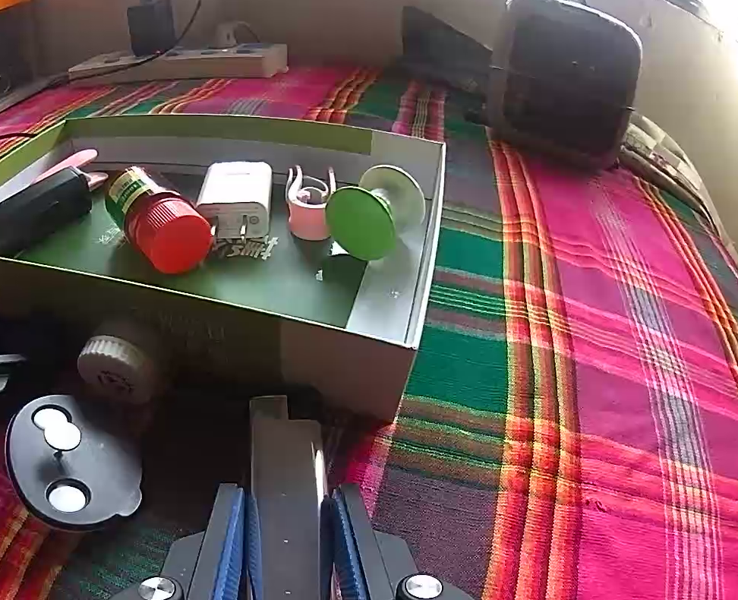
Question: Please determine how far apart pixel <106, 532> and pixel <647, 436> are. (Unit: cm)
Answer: 19.2 centimetres

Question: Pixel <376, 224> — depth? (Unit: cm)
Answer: 18.8 centimetres

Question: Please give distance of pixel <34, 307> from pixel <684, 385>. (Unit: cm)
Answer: 28.0 centimetres

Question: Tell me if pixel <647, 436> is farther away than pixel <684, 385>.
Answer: No

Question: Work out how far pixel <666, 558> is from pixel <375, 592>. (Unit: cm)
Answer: 11.8 centimetres

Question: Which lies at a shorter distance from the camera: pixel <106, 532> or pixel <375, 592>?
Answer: Pixel <375, 592>

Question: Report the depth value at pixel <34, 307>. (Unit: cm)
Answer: 14.6 centimetres

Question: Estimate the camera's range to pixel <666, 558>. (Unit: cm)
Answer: 11.8 centimetres

